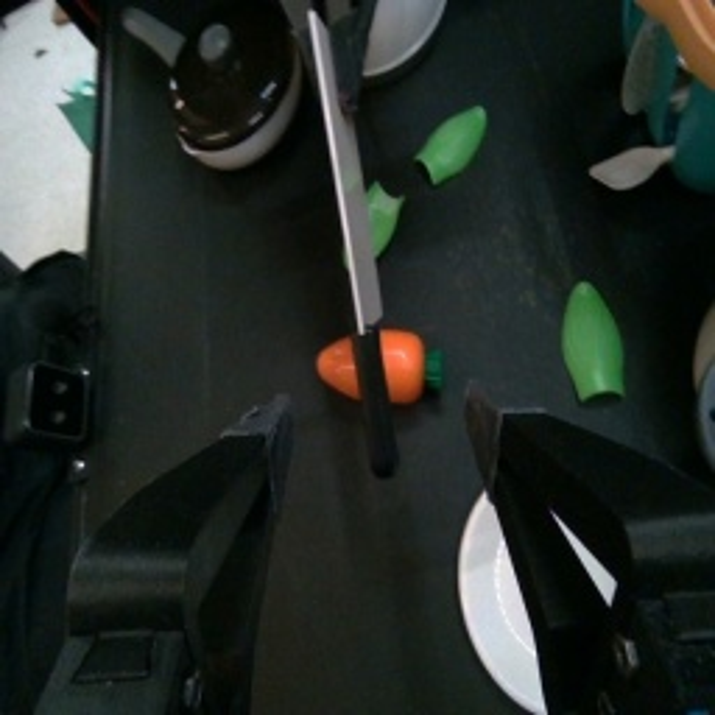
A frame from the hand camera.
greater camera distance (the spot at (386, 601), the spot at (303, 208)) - The spot at (303, 208)
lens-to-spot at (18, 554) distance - 37 centimeters
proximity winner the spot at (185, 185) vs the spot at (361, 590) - The spot at (361, 590)
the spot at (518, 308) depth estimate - 31 centimeters
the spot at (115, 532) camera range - 8 centimeters
